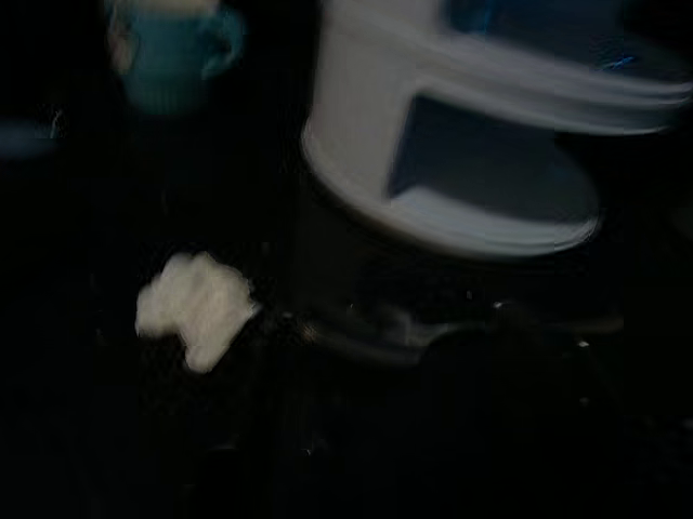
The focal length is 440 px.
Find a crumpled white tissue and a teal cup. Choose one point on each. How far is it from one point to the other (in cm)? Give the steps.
Crumpled white tissue: at (196, 307), depth ≈ 20.4 cm
Teal cup: at (169, 54), depth ≈ 30.5 cm
Offset in the image plane ≈ 17.3 cm
Depth offset = 30.5 − 20.4 = 10.1 cm
Total distance = √(offset in the image plane² + depth offset²) = √(17.3² + 10.1²) = 20.0 cm
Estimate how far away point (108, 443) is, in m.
0.163
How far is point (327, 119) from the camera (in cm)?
28.4
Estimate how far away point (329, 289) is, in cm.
24.3
